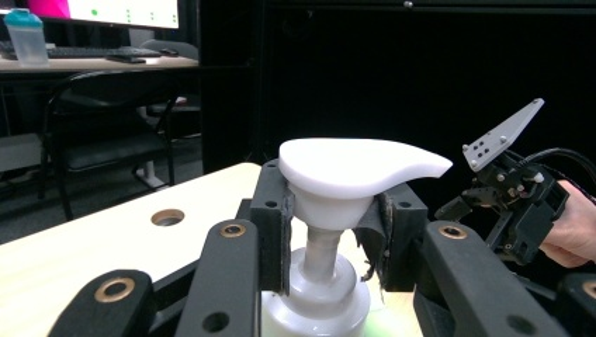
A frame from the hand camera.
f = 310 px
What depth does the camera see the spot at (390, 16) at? Roughly 1.040m
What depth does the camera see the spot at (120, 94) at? Roughly 1.083m
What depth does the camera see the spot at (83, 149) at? Roughly 1.134m
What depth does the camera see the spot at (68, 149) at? Roughly 1.112m
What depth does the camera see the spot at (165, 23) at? Roughly 1.463m
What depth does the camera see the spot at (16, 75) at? Roughly 0.817m
